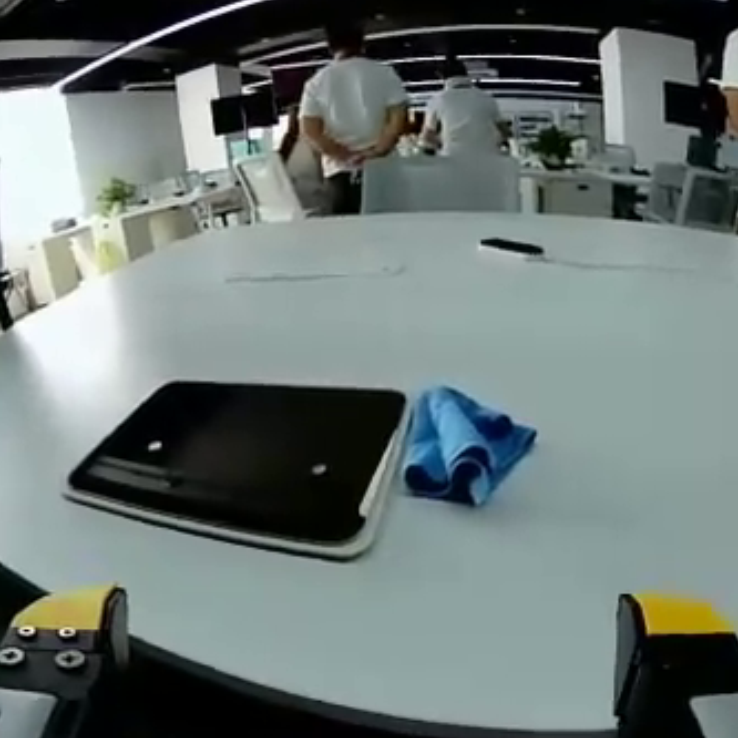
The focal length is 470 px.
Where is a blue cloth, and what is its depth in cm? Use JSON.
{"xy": [468, 444], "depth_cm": 24.0}
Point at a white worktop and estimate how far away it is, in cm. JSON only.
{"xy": [723, 448], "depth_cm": 24.8}
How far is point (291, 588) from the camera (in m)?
0.21
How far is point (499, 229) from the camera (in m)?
0.93
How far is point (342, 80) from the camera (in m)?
1.72
